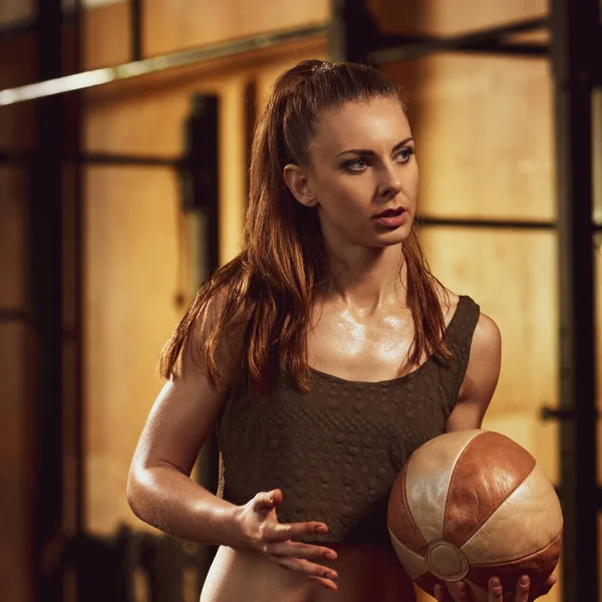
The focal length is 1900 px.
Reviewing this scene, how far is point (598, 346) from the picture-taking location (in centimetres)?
536

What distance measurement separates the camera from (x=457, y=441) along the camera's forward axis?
8.74 ft

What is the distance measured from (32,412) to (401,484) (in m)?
5.76

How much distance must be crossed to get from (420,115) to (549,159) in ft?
1.69

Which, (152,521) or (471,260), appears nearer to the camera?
(152,521)

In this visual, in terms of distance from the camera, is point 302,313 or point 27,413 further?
point 27,413

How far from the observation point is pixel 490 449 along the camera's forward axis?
8.71 ft

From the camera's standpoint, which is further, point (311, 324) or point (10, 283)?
point (10, 283)

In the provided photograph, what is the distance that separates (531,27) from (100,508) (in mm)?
3327

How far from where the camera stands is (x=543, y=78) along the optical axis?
572cm

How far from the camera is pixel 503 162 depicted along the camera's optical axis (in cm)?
590

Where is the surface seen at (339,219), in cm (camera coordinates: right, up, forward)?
(6, 12, 278)

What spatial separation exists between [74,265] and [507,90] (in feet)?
9.11

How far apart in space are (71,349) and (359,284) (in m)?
5.27

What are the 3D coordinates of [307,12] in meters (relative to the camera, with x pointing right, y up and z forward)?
(0.02, 1.01, 6.62)

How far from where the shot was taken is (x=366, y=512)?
2782 millimetres

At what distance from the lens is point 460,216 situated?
239 inches

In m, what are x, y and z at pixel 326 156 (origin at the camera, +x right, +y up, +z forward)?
(0.04, 0.21, 2.76)

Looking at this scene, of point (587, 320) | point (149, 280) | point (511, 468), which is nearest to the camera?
point (511, 468)

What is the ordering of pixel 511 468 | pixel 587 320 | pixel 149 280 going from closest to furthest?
pixel 511 468 → pixel 587 320 → pixel 149 280

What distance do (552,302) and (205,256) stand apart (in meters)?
1.51

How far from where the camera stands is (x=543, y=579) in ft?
8.63

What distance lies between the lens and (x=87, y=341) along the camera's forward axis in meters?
8.03
